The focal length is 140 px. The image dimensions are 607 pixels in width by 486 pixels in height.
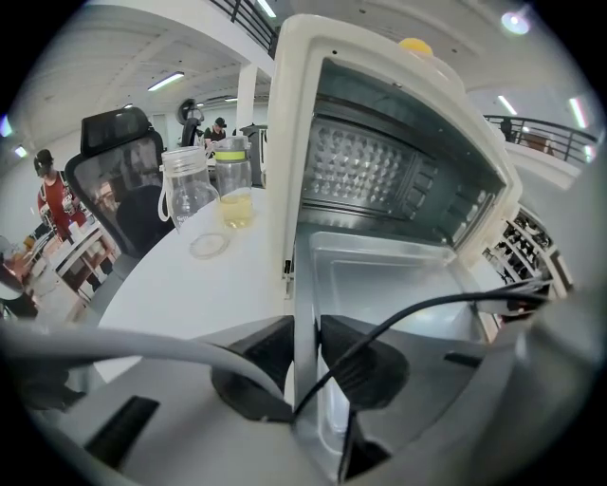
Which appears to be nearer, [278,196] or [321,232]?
[278,196]

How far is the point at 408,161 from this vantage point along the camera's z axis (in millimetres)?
299

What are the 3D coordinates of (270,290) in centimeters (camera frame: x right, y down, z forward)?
(-4.5, 6.4, 18.4)

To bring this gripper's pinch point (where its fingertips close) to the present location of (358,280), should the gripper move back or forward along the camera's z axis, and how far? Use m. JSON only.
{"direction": "forward", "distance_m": 0.036}

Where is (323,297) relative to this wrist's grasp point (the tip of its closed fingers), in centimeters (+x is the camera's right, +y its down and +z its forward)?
(1.1, -0.1, 2.2)

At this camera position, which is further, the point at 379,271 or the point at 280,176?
the point at 379,271

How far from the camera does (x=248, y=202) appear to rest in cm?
28.1

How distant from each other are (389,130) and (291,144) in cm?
28.1

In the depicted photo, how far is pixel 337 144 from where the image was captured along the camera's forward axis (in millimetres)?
280

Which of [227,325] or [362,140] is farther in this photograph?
[362,140]

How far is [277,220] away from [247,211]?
0.664ft

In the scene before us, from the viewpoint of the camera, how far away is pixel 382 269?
15.7 centimetres

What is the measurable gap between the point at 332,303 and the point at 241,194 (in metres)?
0.25

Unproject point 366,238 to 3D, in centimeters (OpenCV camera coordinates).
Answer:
(7.3, -0.6, 16.0)

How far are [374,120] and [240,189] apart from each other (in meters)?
0.29

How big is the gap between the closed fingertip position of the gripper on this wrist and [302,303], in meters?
0.01

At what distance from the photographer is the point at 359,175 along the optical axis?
1.085ft

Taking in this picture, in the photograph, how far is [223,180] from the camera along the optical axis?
22.7cm

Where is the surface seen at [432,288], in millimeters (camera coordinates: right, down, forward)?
(176, 61, 152)

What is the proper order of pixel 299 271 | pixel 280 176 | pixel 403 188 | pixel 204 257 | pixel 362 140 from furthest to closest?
pixel 403 188
pixel 362 140
pixel 204 257
pixel 299 271
pixel 280 176

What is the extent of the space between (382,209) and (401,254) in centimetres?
27.7

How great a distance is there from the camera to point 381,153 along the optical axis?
290 mm

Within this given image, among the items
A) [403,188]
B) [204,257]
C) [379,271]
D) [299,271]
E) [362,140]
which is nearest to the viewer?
[299,271]

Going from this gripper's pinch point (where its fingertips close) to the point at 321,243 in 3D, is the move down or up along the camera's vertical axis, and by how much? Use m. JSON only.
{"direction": "up", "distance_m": 0.054}

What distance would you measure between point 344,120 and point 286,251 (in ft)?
0.88

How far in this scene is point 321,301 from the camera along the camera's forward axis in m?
0.13

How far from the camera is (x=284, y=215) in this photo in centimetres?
11.4
